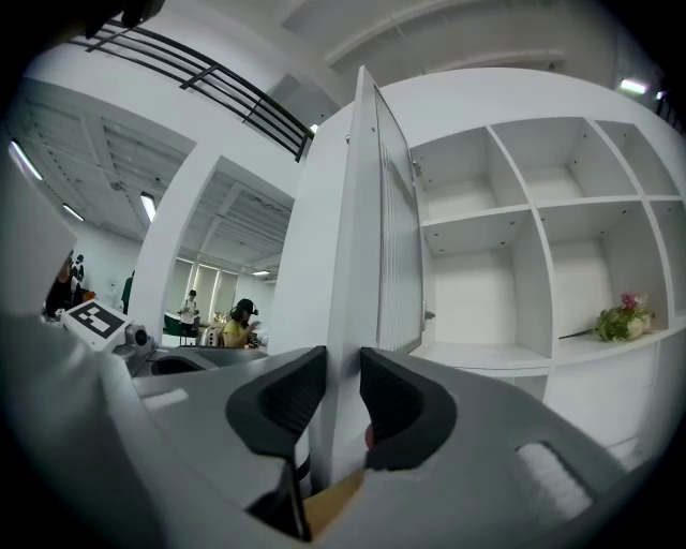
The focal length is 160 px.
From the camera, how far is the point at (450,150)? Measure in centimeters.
40.3 cm
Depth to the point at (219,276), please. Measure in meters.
4.963 m
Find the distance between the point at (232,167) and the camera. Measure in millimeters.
1022 mm
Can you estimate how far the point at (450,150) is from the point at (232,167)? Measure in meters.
1.466 m
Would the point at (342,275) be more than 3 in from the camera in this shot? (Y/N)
Y
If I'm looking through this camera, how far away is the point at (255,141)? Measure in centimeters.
109.4 cm
